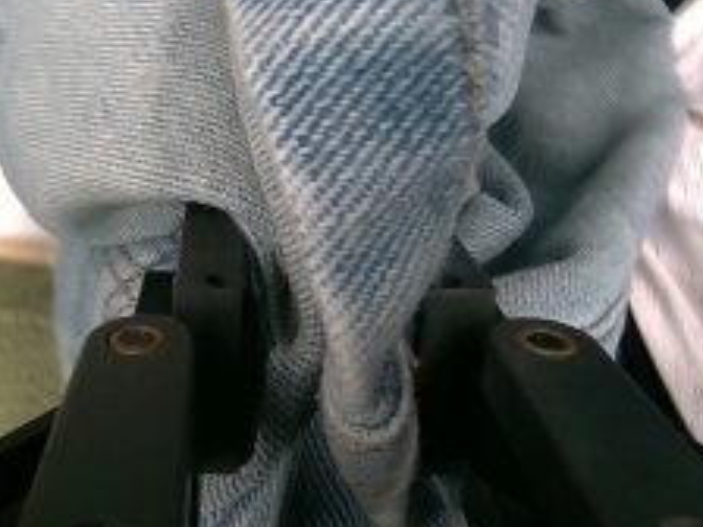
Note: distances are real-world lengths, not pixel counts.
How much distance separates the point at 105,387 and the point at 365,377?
30 millimetres

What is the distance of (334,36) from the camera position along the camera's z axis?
0.074 meters

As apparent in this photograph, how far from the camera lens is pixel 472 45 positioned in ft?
0.247

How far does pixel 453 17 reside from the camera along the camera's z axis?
0.245 ft

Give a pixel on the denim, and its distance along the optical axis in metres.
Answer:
(346, 177), 0.076 metres

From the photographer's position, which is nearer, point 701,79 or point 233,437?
point 233,437

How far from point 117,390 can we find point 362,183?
0.112ft

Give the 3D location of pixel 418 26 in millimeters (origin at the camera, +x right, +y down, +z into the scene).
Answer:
(7, -26, 75)

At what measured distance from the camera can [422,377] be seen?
8.7cm

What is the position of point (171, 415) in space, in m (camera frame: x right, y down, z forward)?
(-0.017, 0.015, 0.064)

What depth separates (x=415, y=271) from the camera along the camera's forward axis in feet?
0.269

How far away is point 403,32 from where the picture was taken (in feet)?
0.245

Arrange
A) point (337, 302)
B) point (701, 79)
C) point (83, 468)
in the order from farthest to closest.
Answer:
point (701, 79) > point (337, 302) > point (83, 468)

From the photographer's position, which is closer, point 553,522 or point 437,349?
point 553,522

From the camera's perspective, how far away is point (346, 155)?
76 mm

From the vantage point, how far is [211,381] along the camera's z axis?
3.28 inches

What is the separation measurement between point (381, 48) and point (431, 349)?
3.6 cm

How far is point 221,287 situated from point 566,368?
4.0cm
